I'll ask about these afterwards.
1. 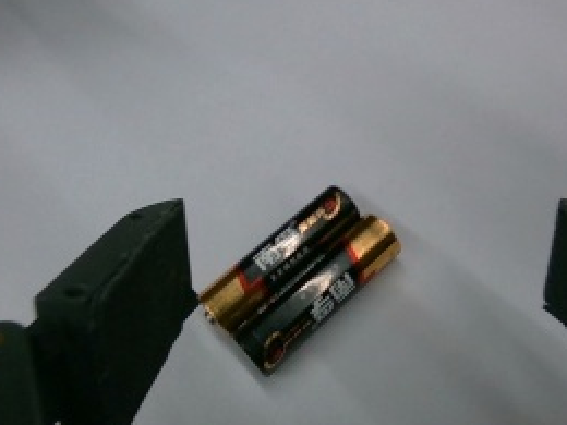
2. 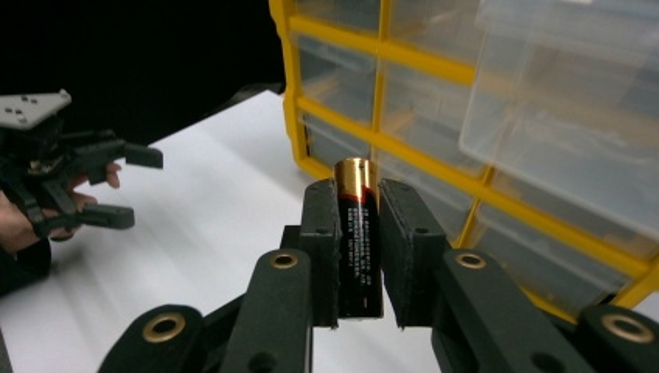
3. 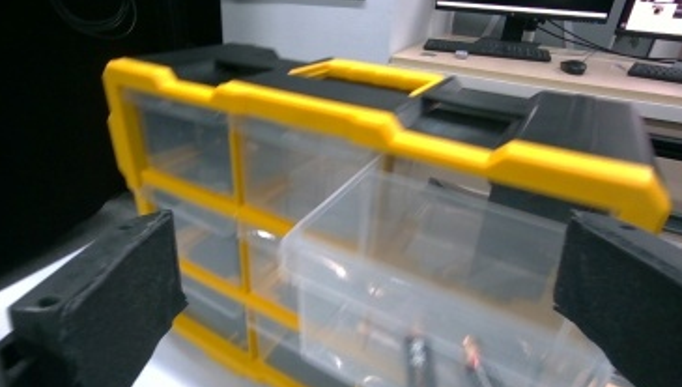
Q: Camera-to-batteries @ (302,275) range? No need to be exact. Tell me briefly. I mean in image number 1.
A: The depth of the batteries @ (302,275) is 13 cm.
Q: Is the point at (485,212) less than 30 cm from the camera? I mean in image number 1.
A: yes
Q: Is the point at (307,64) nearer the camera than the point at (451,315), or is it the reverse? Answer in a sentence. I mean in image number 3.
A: Measured from the camera, the closer of the point at (307,64) and the point at (451,315) is the point at (451,315).
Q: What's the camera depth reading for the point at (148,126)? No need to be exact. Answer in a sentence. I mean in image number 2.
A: The distance between the lens and the point at (148,126) is 133 cm.
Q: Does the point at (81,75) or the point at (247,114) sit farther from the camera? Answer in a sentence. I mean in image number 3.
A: Comparing the point at (247,114) and the point at (81,75), the more distant object is the point at (81,75).
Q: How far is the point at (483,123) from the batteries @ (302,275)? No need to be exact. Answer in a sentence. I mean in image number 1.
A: A string stretched from the point at (483,123) to the batteries @ (302,275) would measure 8 cm.
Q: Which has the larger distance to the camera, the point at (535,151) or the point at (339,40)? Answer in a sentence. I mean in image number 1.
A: Comparing the point at (535,151) with the point at (339,40), the object at greater depth is the point at (339,40).
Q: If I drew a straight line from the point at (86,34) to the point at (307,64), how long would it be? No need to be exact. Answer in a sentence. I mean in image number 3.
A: The point at (86,34) and the point at (307,64) are 127 cm apart.
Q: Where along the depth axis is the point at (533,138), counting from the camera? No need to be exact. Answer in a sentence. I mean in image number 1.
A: By my estimate, the point at (533,138) is 14 cm from the camera.
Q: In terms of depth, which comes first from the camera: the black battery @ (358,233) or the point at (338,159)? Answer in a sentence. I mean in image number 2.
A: Between the black battery @ (358,233) and the point at (338,159), the one closer to the camera is the black battery @ (358,233).
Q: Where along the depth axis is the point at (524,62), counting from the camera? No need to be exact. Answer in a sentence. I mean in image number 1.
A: The distance from the camera to the point at (524,62) is 16 cm.
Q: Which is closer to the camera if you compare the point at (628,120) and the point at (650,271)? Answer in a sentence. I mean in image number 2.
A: Depth-wise, of the point at (628,120) and the point at (650,271), the nearer is the point at (628,120).
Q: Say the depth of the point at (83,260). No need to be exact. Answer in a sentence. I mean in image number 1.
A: The z-distance from the camera to the point at (83,260) is 7 cm.
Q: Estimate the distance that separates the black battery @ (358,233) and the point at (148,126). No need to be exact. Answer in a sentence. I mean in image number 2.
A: The direct distance between the black battery @ (358,233) and the point at (148,126) works out to 146 cm.
